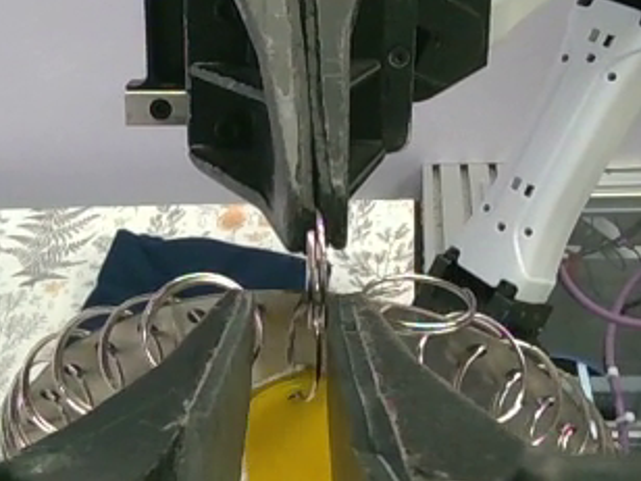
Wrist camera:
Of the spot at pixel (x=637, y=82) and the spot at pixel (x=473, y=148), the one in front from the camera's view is the spot at pixel (x=637, y=82).
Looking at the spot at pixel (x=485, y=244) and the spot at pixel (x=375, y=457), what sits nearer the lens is the spot at pixel (x=375, y=457).
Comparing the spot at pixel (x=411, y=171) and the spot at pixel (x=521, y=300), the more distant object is the spot at pixel (x=411, y=171).
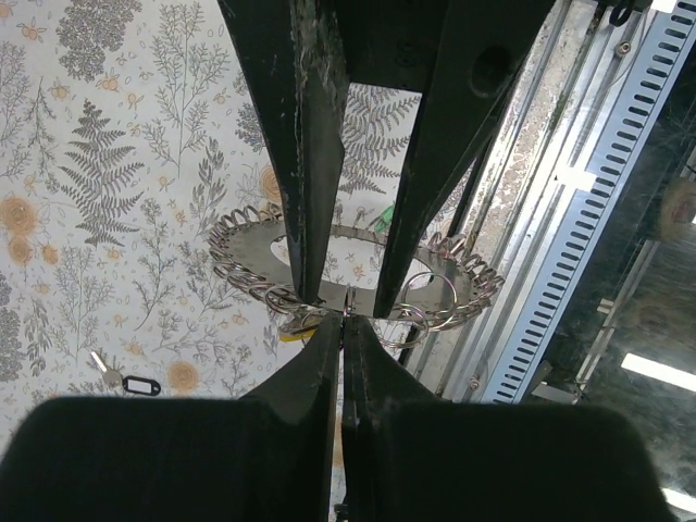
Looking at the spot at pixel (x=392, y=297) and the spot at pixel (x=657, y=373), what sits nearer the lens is the spot at pixel (x=392, y=297).
